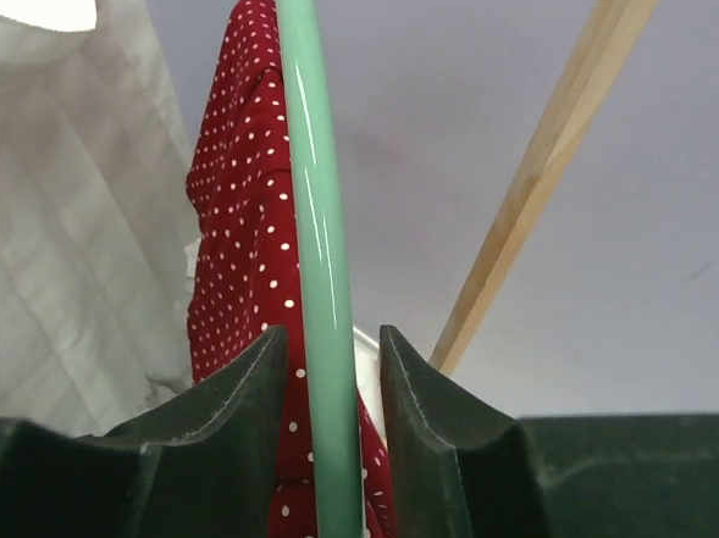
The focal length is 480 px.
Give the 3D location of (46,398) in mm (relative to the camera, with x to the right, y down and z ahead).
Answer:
(-191, 79, 286)

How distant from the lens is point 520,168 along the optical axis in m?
0.28

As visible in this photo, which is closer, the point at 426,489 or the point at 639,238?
the point at 426,489

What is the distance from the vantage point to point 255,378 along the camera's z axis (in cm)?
10.1

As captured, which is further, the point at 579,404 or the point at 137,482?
the point at 579,404

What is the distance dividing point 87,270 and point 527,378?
44.8 centimetres

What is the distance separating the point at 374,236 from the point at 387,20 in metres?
0.24

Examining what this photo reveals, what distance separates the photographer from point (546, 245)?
1.432 ft

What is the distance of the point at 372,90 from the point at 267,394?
1.334ft

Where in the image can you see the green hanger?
(317, 284)

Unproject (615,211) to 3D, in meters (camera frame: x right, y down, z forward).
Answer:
(0.204, -0.046, 0.383)

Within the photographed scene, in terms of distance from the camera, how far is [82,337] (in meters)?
0.32

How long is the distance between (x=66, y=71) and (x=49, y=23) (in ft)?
0.43

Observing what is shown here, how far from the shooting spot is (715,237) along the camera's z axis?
349 millimetres

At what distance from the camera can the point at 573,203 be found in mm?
401

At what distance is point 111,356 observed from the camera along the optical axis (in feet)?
1.17

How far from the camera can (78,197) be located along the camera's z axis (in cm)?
29.7

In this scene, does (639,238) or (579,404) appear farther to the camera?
(579,404)
